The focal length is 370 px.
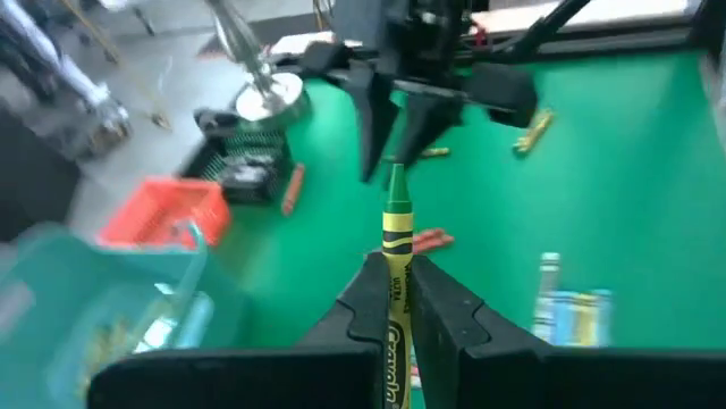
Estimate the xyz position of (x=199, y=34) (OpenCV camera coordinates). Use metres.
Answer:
(-1.603, -1.658, 3.492)

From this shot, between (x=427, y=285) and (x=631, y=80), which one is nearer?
(x=427, y=285)

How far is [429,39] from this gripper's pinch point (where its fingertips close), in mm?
189

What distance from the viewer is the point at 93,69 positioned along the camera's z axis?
11.766ft

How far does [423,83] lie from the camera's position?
26.4cm

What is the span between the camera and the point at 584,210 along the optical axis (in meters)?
0.39

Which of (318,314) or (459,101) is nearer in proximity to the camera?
(459,101)

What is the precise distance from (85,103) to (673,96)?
12.509 feet

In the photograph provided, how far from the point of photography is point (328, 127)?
604 mm

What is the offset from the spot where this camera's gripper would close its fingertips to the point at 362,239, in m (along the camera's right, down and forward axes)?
(-0.015, 0.019, 0.337)

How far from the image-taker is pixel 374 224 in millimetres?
455

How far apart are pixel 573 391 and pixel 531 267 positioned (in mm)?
365

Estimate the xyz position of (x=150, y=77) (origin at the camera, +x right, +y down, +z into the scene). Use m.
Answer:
(-1.876, -1.129, 3.163)

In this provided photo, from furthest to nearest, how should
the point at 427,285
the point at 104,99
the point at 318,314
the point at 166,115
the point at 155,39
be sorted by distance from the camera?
the point at 155,39
the point at 104,99
the point at 166,115
the point at 318,314
the point at 427,285

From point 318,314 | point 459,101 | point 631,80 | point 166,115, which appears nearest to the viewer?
point 459,101

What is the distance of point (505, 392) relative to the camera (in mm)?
44

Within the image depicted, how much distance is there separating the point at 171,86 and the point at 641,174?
3.28 m

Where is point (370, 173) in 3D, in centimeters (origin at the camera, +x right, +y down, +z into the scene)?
(0.3, -2.8, 30.0)

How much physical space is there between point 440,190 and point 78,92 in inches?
142.95

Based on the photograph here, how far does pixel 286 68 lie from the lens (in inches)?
29.54

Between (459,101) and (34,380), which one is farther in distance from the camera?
(34,380)

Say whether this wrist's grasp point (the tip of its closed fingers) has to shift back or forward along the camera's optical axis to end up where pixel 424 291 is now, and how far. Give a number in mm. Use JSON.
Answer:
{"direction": "back", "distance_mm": 30}

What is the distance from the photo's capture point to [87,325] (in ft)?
1.53

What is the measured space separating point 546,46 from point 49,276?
2.452 feet

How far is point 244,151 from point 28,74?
3.54 m

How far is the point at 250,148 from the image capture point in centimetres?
58.7

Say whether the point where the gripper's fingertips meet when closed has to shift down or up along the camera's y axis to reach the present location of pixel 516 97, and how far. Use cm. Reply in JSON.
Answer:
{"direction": "up", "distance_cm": 8.5}
